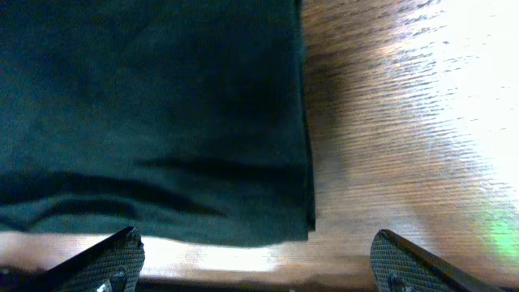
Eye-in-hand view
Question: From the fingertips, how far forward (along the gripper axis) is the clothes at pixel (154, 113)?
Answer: 0.021 m or so.

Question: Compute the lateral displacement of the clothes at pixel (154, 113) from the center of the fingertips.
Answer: Estimate: 0.038 m to the left.

